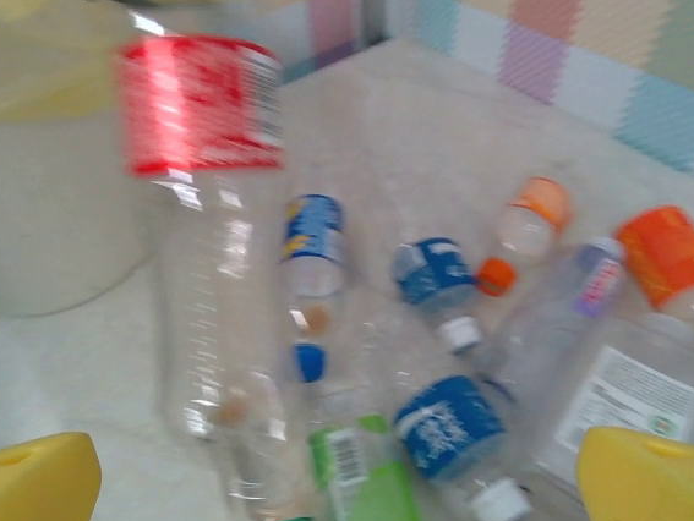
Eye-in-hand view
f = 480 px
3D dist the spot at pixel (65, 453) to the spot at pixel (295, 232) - 13.6 inches
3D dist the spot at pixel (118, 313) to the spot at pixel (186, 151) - 13.2 inches
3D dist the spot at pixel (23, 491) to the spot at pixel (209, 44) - 5.7 inches
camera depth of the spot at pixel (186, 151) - 6.7 inches
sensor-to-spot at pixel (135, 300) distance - 18.0 inches
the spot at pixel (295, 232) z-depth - 16.6 inches
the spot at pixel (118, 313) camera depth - 17.7 inches
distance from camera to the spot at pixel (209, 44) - 6.5 inches
